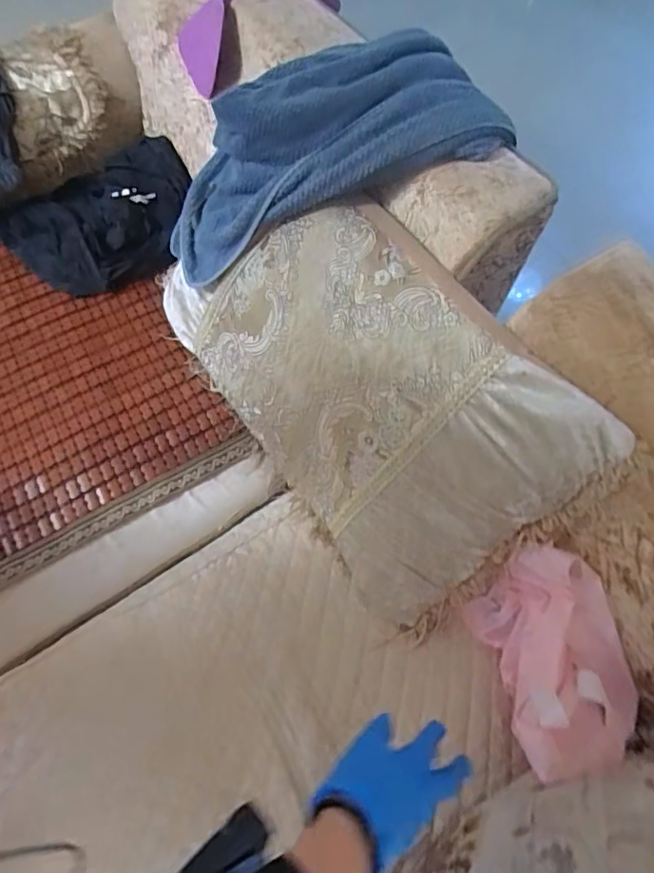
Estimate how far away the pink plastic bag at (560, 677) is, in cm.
67.8
